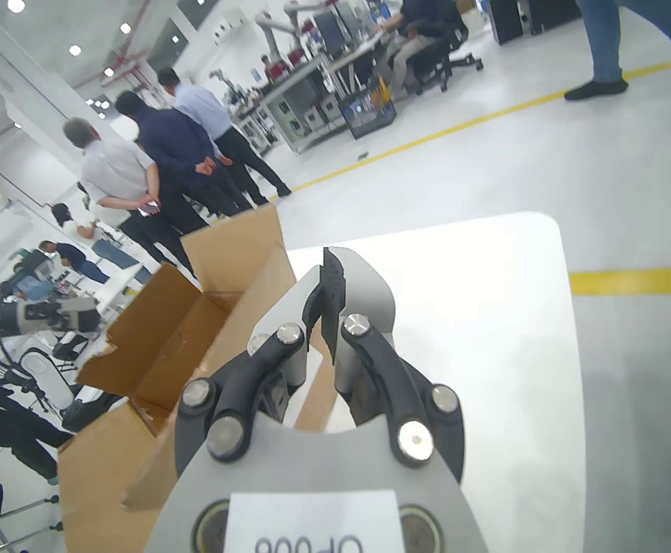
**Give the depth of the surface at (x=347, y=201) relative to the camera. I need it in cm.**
220 cm

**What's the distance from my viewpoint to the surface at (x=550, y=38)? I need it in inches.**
84 in

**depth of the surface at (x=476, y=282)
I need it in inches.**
15 in

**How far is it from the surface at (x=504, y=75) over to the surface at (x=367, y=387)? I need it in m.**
3.28 m

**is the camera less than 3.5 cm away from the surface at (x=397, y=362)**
no

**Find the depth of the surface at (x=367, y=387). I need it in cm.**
8 cm

